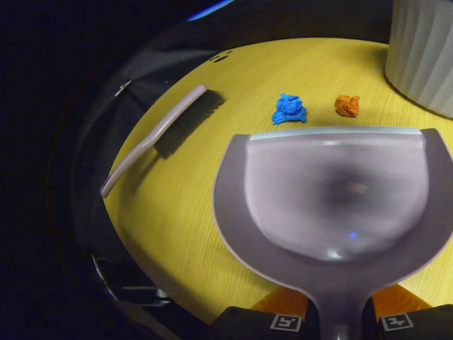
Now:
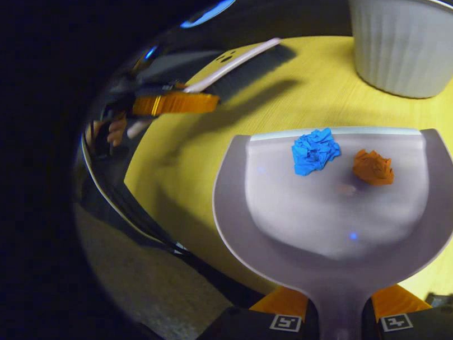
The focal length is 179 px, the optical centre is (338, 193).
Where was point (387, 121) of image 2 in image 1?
hidden
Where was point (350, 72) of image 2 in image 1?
[377, 79]
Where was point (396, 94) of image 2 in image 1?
[439, 113]
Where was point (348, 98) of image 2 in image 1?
[384, 114]
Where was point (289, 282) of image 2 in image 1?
on the gripper
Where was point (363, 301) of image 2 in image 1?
on the gripper
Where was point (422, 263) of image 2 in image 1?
on the gripper
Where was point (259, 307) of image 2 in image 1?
on the gripper
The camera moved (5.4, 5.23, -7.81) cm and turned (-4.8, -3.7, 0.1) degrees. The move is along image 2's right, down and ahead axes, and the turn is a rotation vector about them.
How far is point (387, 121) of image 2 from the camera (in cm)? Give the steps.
Match in image 1: hidden, so can't triangulate
Depth ≈ 25.2 cm
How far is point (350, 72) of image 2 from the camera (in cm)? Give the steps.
Match in image 1: (377, 79)
Lens distortion: too large to triangulate
Depth ≈ 28.8 cm
